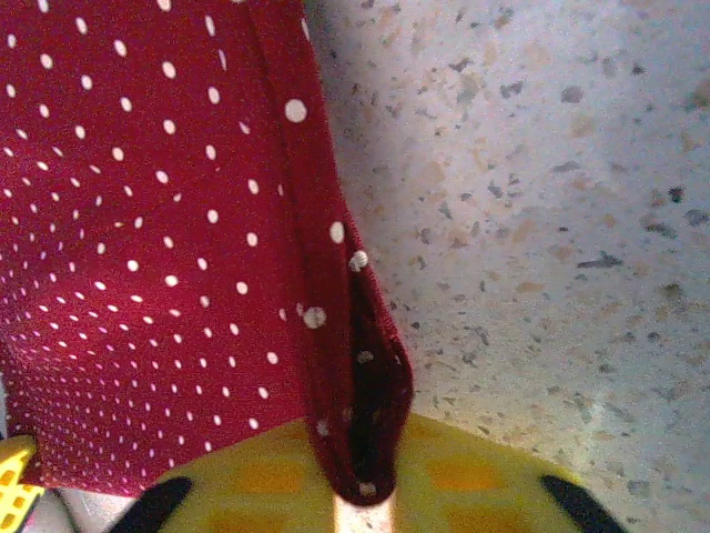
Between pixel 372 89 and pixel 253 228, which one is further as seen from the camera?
pixel 253 228

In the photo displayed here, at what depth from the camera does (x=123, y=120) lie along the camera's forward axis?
0.104 meters

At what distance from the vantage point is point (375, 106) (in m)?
0.071

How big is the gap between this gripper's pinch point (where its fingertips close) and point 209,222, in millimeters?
59

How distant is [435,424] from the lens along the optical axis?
8.1 cm

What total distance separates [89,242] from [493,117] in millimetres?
129

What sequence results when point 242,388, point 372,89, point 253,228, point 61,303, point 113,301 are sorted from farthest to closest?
point 61,303, point 113,301, point 242,388, point 253,228, point 372,89

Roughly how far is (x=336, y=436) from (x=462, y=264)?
38 millimetres

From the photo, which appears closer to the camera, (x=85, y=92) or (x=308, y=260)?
(x=308, y=260)

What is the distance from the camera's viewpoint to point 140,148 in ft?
0.344

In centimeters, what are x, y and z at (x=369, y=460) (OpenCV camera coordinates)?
(0.2, 3.4, 7.7)

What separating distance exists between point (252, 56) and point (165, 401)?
0.126 metres

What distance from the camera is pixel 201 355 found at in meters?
0.128

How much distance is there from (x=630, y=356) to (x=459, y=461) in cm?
3.0

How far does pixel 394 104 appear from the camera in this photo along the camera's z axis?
0.069 metres

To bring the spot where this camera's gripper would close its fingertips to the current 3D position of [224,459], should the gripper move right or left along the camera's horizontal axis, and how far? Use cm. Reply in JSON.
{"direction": "left", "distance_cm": 2.3}

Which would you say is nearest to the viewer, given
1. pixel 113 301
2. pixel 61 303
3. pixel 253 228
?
pixel 253 228

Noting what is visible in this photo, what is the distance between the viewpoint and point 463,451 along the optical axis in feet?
0.236

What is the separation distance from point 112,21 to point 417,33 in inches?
2.79

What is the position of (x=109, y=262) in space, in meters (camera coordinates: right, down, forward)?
(-0.077, -0.003, 0.134)

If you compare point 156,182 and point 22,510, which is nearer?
point 156,182

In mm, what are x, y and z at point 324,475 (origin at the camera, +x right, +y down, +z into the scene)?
(-5, 31, 65)

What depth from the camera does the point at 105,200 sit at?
12.3cm

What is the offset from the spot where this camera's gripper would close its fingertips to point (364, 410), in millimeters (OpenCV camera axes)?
(0, -7, -7)

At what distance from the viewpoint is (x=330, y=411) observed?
3.02 inches

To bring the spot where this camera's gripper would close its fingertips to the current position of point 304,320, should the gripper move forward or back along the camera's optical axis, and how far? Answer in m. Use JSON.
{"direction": "back", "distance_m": 0.019}

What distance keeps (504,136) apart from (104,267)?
4.98 inches
